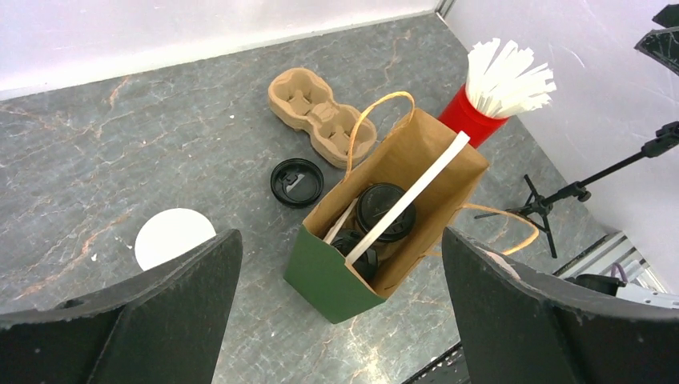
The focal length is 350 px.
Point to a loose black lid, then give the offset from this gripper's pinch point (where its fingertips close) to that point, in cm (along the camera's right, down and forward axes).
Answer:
(295, 182), offset (-8.6, -3.8, 46.9)

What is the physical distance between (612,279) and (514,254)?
0.172 m

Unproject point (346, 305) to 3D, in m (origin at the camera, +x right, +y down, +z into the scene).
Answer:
(0.002, 0.134, 0.414)

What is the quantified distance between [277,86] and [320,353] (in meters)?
0.456

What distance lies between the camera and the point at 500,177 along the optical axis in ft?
2.493

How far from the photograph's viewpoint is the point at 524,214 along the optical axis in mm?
709

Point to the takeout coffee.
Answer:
(385, 210)

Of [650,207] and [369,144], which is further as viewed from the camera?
[650,207]

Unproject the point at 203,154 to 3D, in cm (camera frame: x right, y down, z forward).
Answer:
(-25.2, -7.0, 61.6)

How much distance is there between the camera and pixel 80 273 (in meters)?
0.498

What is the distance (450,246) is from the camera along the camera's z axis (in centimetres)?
13.7

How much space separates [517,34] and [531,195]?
15.80 inches

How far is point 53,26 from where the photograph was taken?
1.775 ft

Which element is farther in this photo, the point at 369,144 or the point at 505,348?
the point at 369,144

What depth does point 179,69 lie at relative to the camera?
0.676 m

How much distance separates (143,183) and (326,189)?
12.14 inches

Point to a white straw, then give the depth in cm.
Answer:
[412, 198], 42.2 cm

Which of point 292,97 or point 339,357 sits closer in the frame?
point 339,357

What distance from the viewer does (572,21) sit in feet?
2.348

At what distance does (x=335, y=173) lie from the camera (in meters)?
0.663
